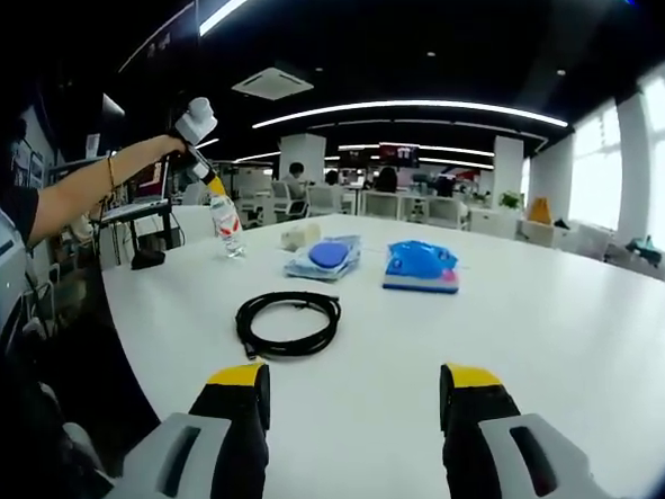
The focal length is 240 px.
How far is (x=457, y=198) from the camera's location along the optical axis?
297.6 cm

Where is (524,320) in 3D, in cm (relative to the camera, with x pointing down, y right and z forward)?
(10.5, 29.2, 26.4)

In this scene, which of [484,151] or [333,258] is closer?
[333,258]

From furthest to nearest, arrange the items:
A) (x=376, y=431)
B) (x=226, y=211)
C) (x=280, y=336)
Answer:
1. (x=226, y=211)
2. (x=280, y=336)
3. (x=376, y=431)

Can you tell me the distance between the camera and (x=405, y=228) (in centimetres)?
98.5

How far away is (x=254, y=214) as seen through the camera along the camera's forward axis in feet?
15.666

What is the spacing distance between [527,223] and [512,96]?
239.6cm

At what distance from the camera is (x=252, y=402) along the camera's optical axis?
0.070 metres

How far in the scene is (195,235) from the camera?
1.904 metres

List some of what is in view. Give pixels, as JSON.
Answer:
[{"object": "cable", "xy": [288, 321]}]

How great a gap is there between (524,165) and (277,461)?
657.8 cm

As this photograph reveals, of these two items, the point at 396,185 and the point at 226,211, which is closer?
the point at 226,211

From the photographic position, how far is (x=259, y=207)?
183.79 inches

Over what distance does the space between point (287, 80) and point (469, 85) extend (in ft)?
10.259

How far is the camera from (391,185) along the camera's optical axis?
3.046 meters

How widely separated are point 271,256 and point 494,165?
5.757m

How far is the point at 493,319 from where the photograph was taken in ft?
0.915

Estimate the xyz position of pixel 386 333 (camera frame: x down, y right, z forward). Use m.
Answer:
(0.100, 0.064, 0.266)
